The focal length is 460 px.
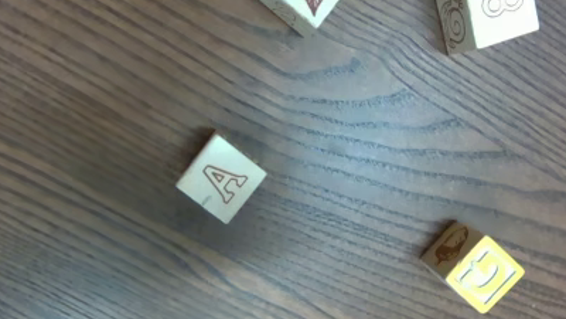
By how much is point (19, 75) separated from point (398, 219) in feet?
0.68

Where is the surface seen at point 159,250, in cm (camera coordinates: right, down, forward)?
(-6.5, 4.8, 23.5)

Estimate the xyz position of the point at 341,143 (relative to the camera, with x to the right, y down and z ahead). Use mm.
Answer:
(30, -8, 241)

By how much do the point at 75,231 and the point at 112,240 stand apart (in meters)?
0.02

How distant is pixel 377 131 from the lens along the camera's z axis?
0.797 feet

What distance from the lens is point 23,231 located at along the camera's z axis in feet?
0.74

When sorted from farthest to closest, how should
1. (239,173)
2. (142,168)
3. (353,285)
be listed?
(353,285)
(142,168)
(239,173)

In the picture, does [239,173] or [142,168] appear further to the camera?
[142,168]

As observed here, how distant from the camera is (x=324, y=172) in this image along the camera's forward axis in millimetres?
242

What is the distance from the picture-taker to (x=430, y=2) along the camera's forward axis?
23.9 cm

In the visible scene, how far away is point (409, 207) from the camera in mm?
250

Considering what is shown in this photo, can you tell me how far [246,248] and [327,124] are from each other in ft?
0.25

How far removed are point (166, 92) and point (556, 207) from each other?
0.22 metres

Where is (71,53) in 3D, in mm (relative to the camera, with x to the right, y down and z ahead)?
(-103, -51, 220)

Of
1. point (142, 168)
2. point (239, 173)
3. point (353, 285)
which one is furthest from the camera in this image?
point (353, 285)

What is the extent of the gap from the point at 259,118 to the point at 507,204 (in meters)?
0.14

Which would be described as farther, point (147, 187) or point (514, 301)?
point (514, 301)

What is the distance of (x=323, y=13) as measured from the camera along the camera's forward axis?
0.664 ft

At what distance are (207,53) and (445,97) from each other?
124 mm

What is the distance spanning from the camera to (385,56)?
9.42 inches

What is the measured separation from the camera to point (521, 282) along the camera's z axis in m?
0.26

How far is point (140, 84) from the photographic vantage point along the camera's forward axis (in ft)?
0.74
